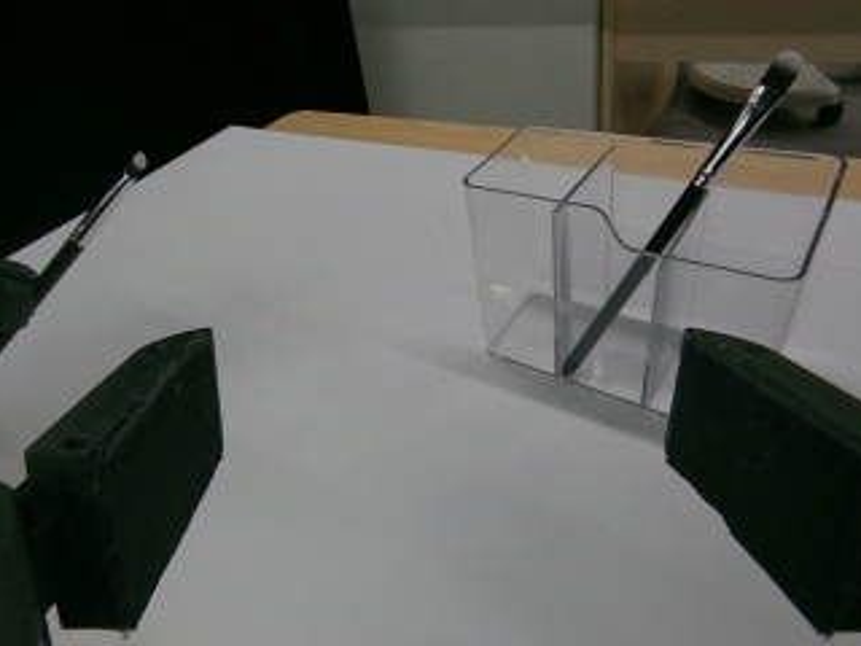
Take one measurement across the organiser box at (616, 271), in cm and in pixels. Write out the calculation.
True size ≈ 12.5 cm
Endpoints: (475, 257), (799, 289)
Size in pixels = sqrt((799 - 475)^2 + (289 - 257)^2) = 326 px
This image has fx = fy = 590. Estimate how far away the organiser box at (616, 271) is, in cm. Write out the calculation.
Distance from the camera = focal length * true size / size in pixels = 590 * 12.5 / 326 = 22.6 cm
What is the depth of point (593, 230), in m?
0.219
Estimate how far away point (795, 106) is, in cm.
156.2
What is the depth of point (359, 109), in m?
1.622
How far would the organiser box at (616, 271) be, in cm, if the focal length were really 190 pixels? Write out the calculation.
Distance from the camera = focal length * true size / size in pixels = 190 * 12.5 / 326 = 7.3 cm
